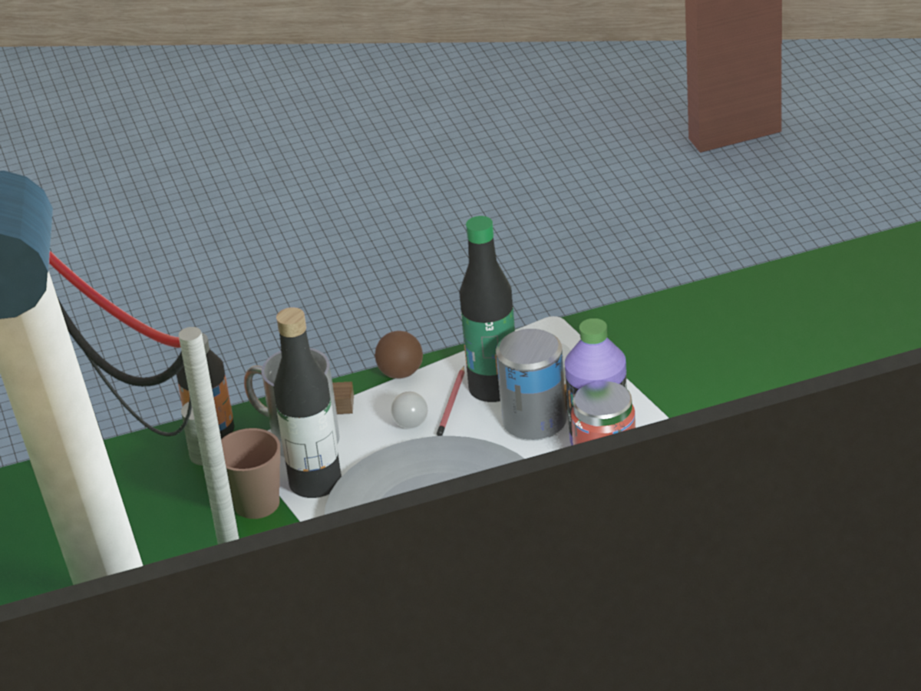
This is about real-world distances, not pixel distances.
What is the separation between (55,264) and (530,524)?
0.67 meters

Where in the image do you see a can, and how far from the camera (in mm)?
(531, 384), 2649 mm

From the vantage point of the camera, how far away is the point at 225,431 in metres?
2.75

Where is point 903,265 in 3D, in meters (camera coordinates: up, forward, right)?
(0.098, 2.916, 0.542)

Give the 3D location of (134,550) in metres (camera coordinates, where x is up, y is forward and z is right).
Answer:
(-0.187, 2.179, -0.298)

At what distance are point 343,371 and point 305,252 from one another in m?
0.40

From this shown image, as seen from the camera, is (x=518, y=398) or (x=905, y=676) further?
(x=518, y=398)

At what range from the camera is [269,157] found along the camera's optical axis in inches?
194.34

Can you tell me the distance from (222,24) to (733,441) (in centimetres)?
336.8

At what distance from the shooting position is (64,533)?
2.13 m

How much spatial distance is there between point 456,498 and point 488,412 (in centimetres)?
70.9

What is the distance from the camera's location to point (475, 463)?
2.67 metres

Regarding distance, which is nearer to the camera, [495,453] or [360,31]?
[495,453]

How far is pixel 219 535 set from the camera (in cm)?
244.1

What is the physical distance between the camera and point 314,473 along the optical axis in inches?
103.65

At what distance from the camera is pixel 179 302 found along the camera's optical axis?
4.55m

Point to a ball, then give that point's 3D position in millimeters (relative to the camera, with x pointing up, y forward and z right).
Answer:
(398, 354), at (-10, 2777, -72)

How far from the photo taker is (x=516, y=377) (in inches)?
104.22

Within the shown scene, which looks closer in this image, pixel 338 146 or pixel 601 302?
pixel 601 302
